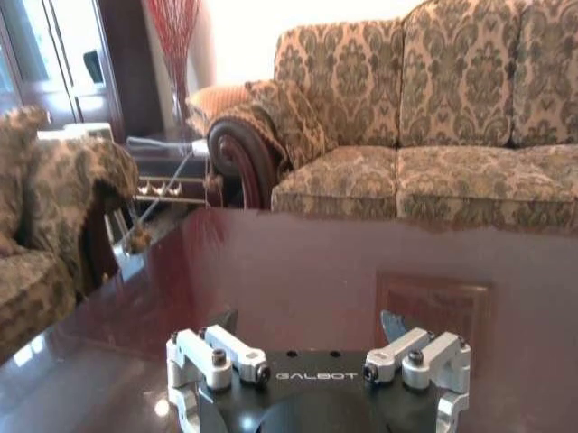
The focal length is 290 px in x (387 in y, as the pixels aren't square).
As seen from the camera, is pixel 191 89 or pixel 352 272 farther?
pixel 191 89

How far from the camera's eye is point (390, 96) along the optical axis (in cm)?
158.5

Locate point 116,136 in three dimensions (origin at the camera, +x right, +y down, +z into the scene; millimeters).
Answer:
(-1265, -448, 2099)

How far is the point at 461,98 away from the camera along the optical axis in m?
1.480

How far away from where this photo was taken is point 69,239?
0.934 meters

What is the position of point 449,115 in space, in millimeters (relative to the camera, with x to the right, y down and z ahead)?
(798, -403, 1501)

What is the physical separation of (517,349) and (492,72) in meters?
1.390

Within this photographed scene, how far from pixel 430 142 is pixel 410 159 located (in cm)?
25.8

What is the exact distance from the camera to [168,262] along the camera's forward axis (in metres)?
0.686

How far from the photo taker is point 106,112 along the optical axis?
2.104 metres

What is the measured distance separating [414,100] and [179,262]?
1368 mm

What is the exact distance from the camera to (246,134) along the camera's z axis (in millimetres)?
1284

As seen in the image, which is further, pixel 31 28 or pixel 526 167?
pixel 31 28

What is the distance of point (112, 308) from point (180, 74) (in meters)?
1.835

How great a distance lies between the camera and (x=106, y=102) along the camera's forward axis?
6.826ft

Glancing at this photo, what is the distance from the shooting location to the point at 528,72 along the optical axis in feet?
4.546

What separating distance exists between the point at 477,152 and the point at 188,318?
137.4 centimetres

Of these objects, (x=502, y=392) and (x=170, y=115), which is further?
(x=170, y=115)

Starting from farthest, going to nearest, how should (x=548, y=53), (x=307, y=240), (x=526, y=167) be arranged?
(x=548, y=53) → (x=526, y=167) → (x=307, y=240)

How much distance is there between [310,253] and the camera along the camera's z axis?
680 millimetres

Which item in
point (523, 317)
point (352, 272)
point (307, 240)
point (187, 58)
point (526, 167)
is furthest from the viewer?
point (187, 58)

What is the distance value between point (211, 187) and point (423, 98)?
1.134 meters

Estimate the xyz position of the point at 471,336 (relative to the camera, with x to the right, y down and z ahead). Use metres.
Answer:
(0.271, 0.132, 0.444)
